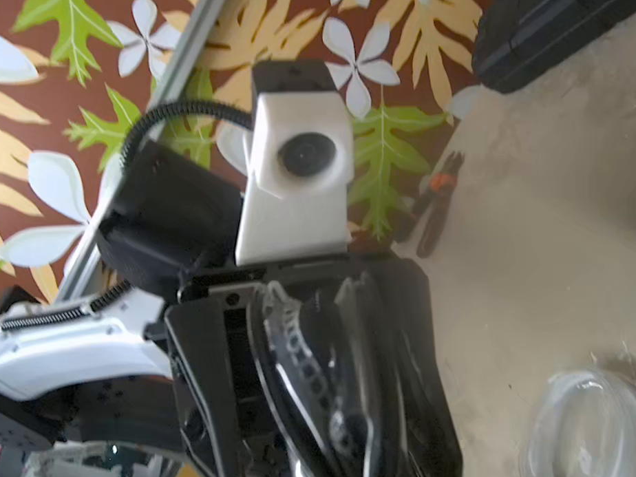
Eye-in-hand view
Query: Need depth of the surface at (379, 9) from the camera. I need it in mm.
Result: 698 mm.
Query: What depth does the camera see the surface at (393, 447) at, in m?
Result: 0.080 m.
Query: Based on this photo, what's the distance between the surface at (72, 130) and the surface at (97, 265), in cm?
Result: 18.1 cm.
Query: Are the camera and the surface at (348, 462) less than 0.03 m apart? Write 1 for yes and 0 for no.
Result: 0
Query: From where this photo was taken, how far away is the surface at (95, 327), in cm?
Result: 34.7 cm.
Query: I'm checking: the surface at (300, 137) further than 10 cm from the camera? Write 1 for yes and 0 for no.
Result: 1
